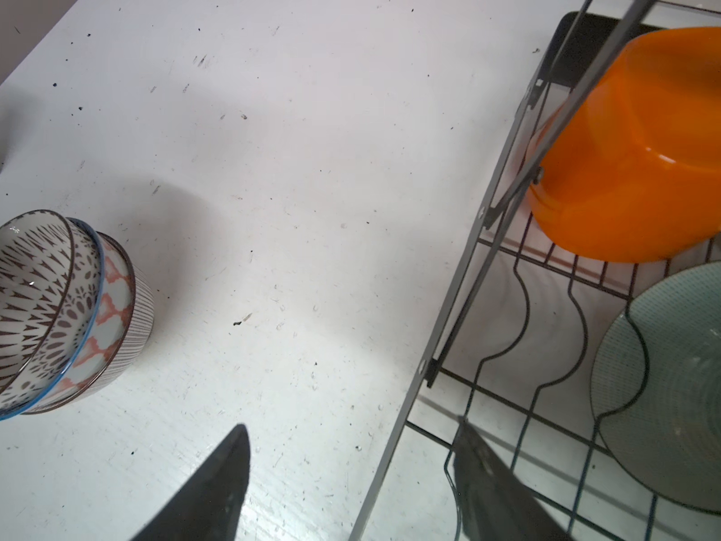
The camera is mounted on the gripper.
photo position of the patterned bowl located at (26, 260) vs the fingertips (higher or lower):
higher
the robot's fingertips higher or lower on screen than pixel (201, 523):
higher
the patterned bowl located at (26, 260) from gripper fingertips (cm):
26
